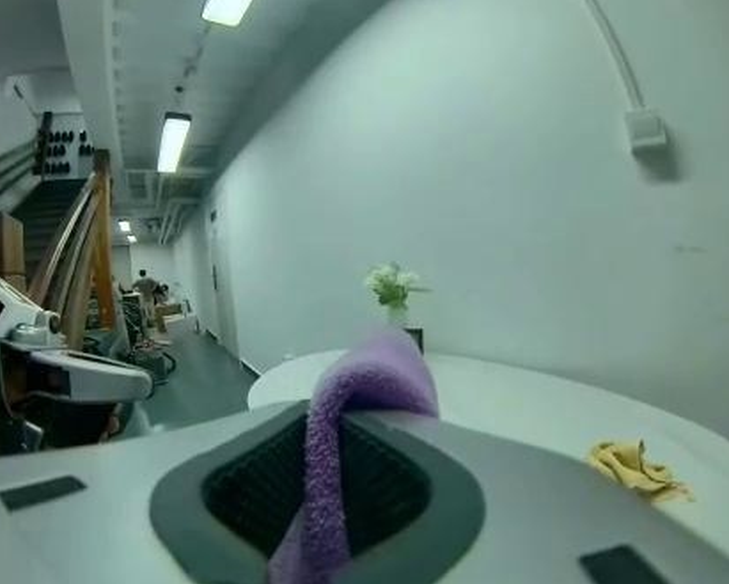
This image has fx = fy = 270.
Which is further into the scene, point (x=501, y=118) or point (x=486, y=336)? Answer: Point (x=486, y=336).
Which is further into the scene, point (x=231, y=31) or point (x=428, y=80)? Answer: Point (x=231, y=31).
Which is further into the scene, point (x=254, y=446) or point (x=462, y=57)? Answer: Point (x=462, y=57).
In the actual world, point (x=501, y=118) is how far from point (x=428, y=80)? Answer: 31.4 centimeters.
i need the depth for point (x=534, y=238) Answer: 67.8 centimeters.
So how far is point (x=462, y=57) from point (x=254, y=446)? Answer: 106.2 centimeters.
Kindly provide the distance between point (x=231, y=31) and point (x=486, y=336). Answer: 212.1 centimeters.
